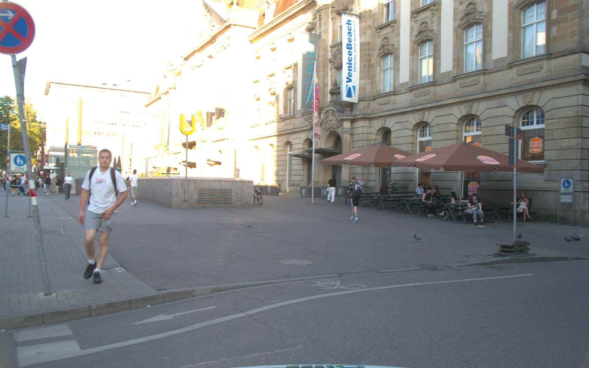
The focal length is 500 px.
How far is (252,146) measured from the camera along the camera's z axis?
5474cm

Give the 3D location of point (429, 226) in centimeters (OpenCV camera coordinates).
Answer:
(491, 164, 1863)

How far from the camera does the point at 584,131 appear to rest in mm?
22249

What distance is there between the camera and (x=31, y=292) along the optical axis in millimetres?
6354

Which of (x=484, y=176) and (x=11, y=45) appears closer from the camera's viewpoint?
(x=11, y=45)

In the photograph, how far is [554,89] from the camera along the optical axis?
23422 mm

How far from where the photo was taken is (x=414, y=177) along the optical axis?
3209 centimetres

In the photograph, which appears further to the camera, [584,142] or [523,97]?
[523,97]

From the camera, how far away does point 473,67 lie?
28.3m

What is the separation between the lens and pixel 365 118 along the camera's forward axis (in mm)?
35797

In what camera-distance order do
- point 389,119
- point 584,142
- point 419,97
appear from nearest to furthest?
point 584,142 → point 419,97 → point 389,119

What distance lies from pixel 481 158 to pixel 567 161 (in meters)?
4.35

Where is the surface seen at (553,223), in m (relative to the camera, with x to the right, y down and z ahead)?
(11.00, 1.76, 21.45)

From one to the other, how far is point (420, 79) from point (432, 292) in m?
26.6

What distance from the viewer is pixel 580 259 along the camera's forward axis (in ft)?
38.3

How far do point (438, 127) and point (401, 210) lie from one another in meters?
7.17

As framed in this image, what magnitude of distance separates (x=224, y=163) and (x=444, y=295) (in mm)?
49440

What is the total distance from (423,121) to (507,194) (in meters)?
7.98

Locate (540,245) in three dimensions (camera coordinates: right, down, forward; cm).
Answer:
(689, 176, 1417)

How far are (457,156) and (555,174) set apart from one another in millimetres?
5421

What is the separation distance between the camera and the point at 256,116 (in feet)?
180

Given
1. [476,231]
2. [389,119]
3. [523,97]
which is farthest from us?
[389,119]
